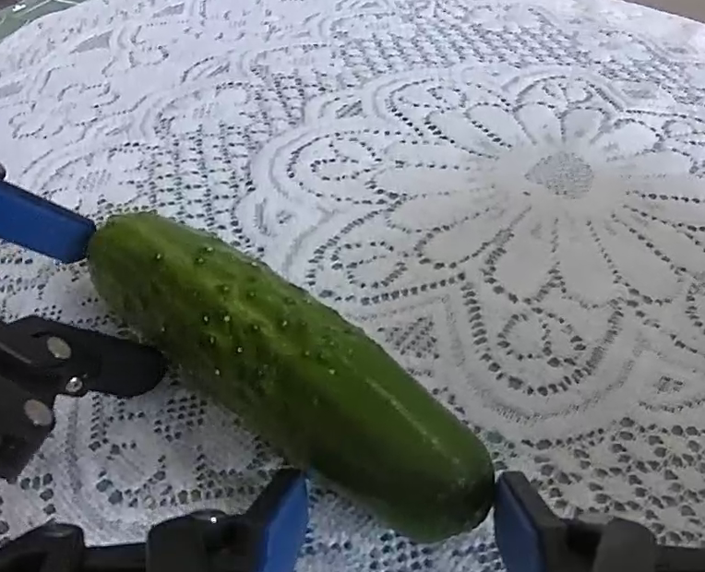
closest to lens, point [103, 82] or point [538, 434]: point [538, 434]
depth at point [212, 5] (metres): 0.485
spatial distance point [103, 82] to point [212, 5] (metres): 0.136
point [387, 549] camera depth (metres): 0.166
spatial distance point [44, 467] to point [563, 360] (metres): 0.163
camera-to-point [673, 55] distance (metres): 0.396
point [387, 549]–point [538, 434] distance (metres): 0.056
